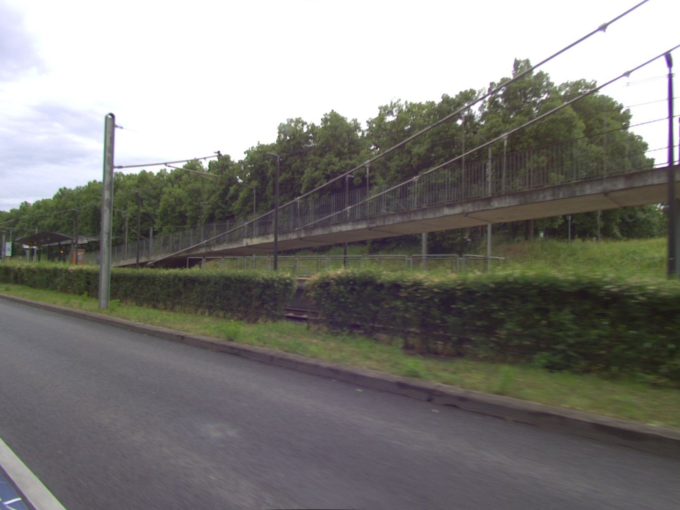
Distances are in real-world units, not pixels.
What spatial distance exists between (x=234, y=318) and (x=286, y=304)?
116 inches

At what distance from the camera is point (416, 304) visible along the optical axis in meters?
7.15

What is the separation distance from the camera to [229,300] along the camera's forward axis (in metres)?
10.7

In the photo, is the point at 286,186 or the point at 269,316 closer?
the point at 269,316

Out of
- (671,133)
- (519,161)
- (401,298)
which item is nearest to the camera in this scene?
(401,298)

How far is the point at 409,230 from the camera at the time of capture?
1657cm

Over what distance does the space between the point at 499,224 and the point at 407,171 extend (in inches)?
1058

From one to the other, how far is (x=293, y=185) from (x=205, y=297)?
42.4 m

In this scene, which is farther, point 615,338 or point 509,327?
point 509,327

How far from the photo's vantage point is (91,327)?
9.87m

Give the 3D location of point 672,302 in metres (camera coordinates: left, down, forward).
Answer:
(-3.77, 0.52, 5.07)

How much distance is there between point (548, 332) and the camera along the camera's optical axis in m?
5.92

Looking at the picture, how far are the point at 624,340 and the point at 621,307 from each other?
1.42 feet

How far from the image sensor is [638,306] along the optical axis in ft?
17.1

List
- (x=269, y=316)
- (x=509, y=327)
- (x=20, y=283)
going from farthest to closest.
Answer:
(x=20, y=283)
(x=269, y=316)
(x=509, y=327)

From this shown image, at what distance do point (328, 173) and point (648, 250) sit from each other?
2882cm

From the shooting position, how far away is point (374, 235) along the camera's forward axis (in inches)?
686

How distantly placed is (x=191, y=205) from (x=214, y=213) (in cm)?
923

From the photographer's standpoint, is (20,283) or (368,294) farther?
(20,283)

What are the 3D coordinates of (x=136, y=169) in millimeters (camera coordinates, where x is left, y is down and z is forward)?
(6276, -2571, 12702)

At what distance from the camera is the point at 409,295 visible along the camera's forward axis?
23.1 feet

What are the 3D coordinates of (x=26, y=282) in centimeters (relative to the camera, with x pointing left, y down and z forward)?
(1762, 150, 2278)

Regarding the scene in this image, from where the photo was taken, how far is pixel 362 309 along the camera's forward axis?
25.3 ft
